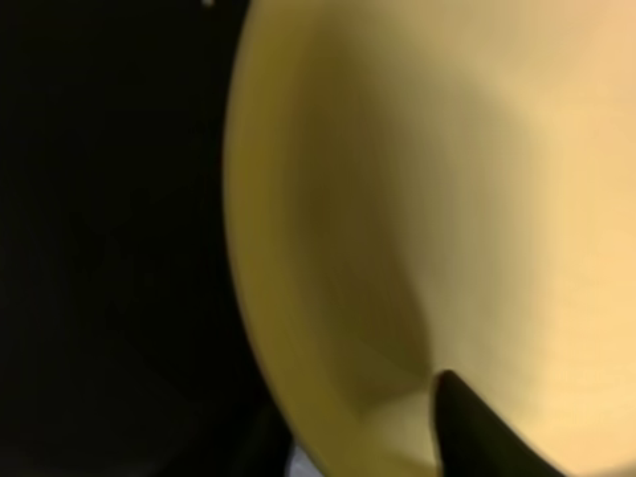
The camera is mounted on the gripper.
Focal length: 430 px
camera-to-spot at pixel (614,418) distance:
10.8 centimetres.
depth of the spot at pixel (178,255):
9.1 centimetres.
line length the spot at pixel (614,418) to the spot at pixel (615,244):
4.8 centimetres.
the spot at pixel (171,456) distance to camera:
9.5 centimetres.
the spot at pixel (178,255) ↔ the spot at pixel (631,361) distance:
11.7 centimetres.
